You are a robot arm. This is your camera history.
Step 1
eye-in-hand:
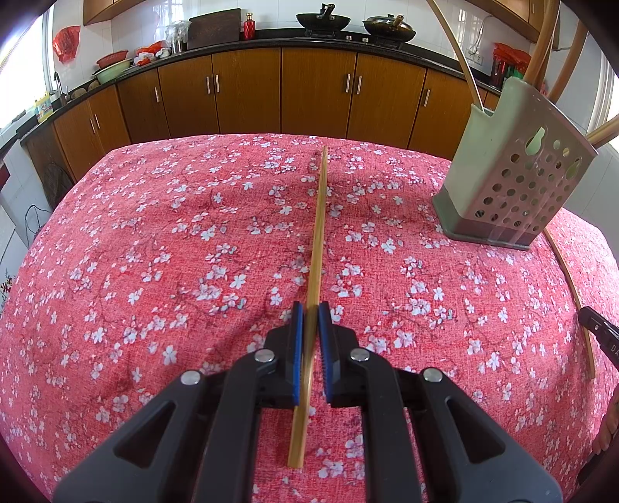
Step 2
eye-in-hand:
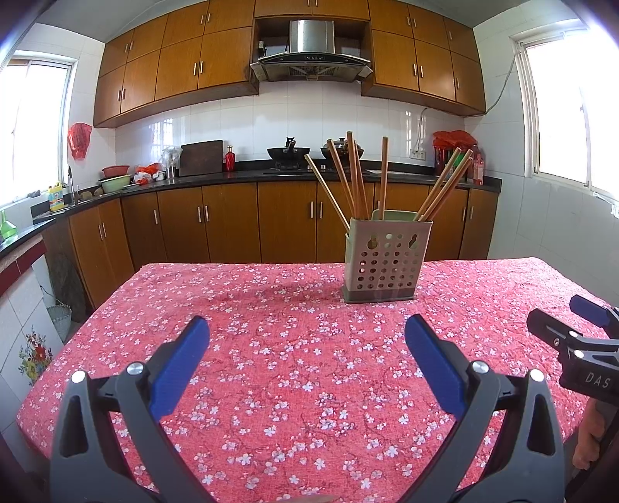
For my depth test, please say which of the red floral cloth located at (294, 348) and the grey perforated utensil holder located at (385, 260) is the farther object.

the grey perforated utensil holder

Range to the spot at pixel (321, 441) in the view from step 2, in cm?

roughly 16.2 centimetres

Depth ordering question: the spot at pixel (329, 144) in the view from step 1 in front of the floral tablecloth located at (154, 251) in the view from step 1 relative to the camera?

no

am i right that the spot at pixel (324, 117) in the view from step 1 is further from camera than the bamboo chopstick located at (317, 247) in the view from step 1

yes

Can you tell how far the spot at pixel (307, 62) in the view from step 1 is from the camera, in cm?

roughly 90.2 centimetres

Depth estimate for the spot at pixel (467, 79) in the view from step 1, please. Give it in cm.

roughly 11.2 centimetres

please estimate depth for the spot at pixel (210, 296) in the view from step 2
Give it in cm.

roughly 37.6 centimetres

